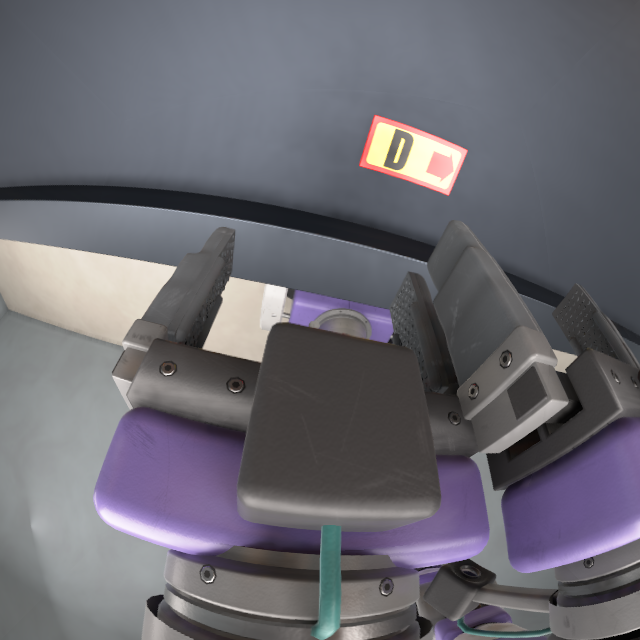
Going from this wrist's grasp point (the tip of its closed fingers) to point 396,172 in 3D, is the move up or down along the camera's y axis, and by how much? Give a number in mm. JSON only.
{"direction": "up", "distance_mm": 119}

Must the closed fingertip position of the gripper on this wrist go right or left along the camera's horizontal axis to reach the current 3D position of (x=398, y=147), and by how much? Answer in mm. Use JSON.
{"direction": "right", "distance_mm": 76}

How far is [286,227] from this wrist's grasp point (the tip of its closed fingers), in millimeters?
124

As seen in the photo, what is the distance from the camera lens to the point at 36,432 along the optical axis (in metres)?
1.060

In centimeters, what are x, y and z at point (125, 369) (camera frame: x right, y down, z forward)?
(-5.6, 1.4, 7.1)

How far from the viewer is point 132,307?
1.431 m

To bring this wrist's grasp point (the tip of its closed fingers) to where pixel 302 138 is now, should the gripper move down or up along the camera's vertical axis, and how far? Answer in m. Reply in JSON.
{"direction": "up", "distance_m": 0.147}

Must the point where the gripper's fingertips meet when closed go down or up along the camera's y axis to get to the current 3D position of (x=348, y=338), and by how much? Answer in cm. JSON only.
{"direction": "down", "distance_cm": 3.0}

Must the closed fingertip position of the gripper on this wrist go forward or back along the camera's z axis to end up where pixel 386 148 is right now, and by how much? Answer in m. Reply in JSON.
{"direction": "forward", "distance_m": 0.087}

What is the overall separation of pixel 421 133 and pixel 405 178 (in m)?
0.050

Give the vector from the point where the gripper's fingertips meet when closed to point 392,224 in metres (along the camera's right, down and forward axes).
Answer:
(0.080, -0.077, 0.147)

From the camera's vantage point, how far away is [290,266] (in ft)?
0.948

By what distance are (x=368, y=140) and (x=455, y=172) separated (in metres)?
0.095

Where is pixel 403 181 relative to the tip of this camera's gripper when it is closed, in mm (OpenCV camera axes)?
(86, -114, 113)

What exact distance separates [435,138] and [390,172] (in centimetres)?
5.8

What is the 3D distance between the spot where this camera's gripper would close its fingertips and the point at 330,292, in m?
0.153

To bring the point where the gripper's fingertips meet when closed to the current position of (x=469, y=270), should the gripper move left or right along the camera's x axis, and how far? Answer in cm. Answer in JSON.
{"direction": "right", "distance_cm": 5.3}

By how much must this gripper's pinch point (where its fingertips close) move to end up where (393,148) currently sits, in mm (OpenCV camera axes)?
(71, -137, 87)

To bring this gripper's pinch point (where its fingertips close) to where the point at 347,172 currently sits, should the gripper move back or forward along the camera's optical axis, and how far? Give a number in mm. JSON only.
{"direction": "forward", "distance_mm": 111}

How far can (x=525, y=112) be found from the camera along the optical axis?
195 millimetres
